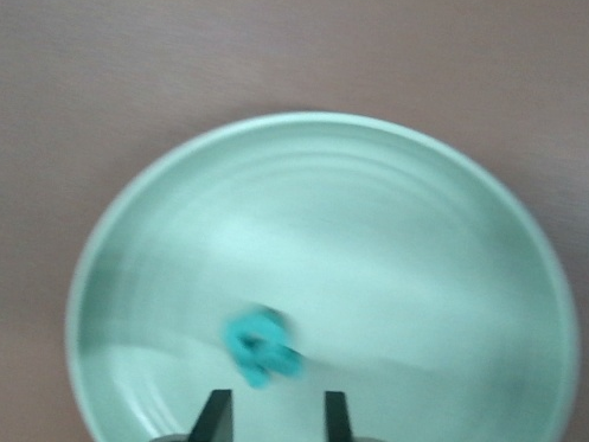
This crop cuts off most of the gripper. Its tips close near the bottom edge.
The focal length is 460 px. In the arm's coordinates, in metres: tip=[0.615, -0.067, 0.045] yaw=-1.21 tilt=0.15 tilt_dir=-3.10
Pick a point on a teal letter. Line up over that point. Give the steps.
Teal letter: pixel (261, 347)
Spot straight below the gripper: (286, 378)
Gap right in the image ≈ -0.011 m
Gap up in the image ≈ 0.015 m
Image right, in the arm's axes = (cos(yaw), sin(yaw)) = (cos(-1.21), sin(-1.21)) = (0.353, -0.936)
Image up, in the arm's axes = (-sin(yaw), cos(yaw)) = (0.936, 0.353)
Move = gap right × image right + gap up × image up = -0.011 × (0.353, -0.936) + 0.015 × (0.936, 0.353) = (0.010, 0.016) m
Target = tip + move = (0.615, -0.067) + (0.010, 0.016) = (0.625, -0.051) m
Distance to move = √(0.010² + 0.016²) = 0.019 m
Lined up before the move (within 0.02 m)? 0.019 < 0.02, so yes
